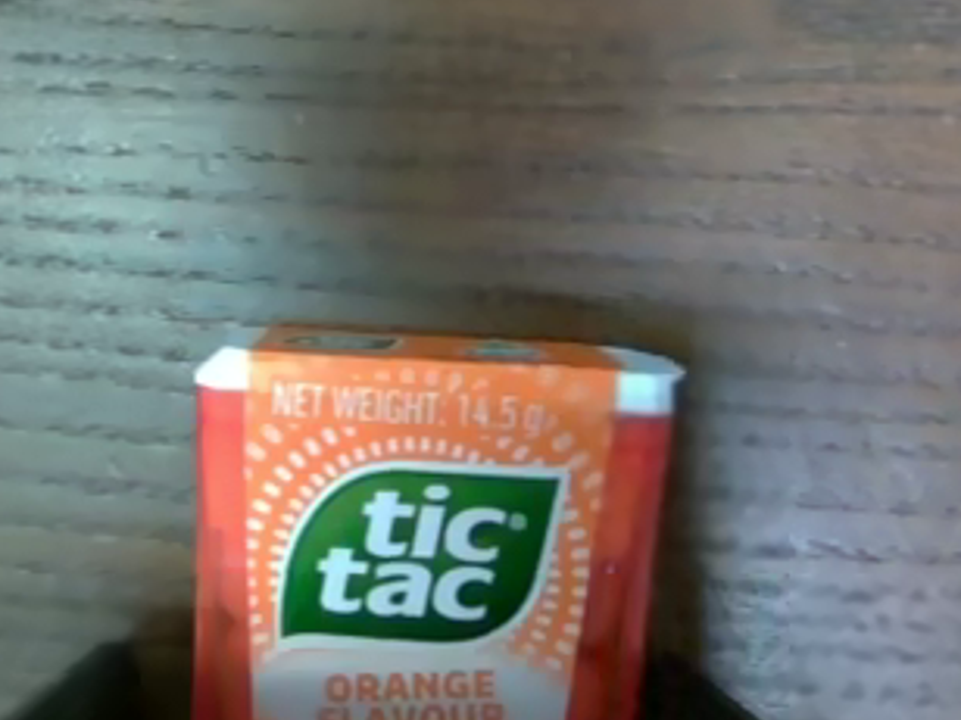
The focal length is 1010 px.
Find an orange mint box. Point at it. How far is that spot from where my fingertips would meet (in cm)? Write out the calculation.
Where the fingertips would meet: at (370, 713), depth ≈ 9.6 cm
Orange mint box: at (435, 462), depth ≈ 7.6 cm
Forward = object depth - fingertip depth = 7.6 - 9.6 = -2.0 cm
Right of the fingertips ≈ 0.5 cm
Down from the fingertips ≈ -2.6 cm
Total distance = √(forward² + right² + down²) = √((-2.0)² + 0.5² + (-2.6)²) = 3.3 cm
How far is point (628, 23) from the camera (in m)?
0.09
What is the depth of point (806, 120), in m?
0.09
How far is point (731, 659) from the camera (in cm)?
9.8
